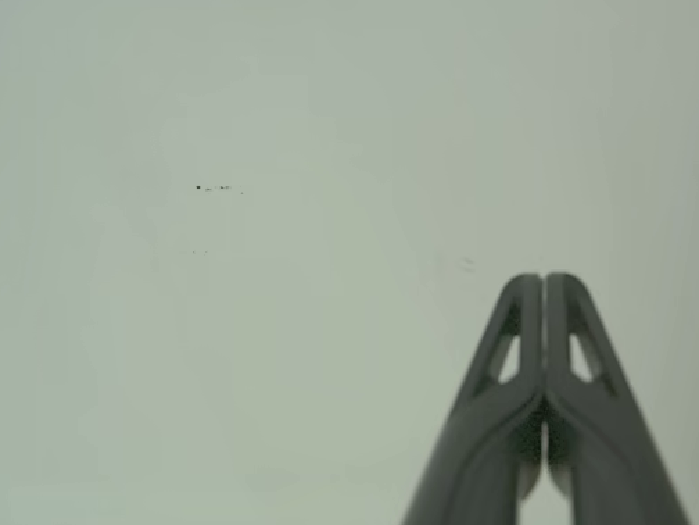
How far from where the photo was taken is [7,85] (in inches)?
28.52

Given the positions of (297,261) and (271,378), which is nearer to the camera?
(297,261)

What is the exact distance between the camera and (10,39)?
27.23 inches

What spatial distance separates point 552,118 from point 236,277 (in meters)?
0.394

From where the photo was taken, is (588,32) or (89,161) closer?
(588,32)

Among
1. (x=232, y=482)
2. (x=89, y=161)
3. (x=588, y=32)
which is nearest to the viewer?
(x=588, y=32)

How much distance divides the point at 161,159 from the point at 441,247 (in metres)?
0.284

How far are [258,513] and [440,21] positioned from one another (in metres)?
0.794

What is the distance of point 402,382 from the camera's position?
2.751ft

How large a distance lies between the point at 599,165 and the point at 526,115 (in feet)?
0.275

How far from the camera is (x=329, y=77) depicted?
0.623 metres

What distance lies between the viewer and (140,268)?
82.9 cm

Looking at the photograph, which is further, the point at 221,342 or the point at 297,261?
the point at 221,342

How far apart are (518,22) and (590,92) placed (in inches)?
3.37

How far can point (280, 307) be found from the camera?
0.811m

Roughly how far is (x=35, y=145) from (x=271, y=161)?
0.775ft

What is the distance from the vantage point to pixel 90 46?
67.3cm

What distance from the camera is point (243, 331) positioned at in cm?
84.8

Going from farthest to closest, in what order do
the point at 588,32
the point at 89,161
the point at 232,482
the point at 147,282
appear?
the point at 232,482, the point at 147,282, the point at 89,161, the point at 588,32

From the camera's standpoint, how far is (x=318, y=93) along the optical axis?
637 millimetres

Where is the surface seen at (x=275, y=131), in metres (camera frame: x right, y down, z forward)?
(-0.066, -0.124, 0.674)

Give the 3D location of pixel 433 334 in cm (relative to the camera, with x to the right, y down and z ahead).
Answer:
(9.4, 8.1, 77.7)

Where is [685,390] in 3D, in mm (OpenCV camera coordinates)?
(390, 154, 735)
